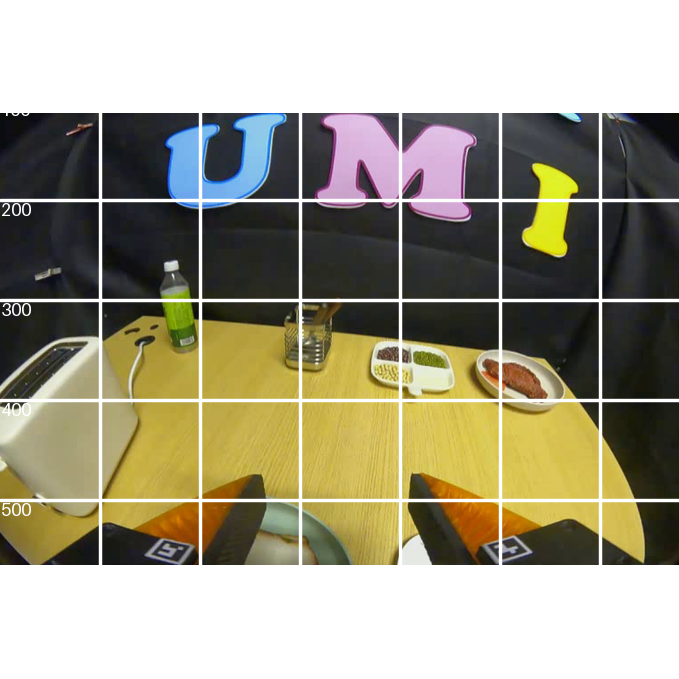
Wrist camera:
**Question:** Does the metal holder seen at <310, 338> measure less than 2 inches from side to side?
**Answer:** no

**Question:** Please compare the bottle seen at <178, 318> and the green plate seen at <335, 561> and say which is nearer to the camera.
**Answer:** the green plate

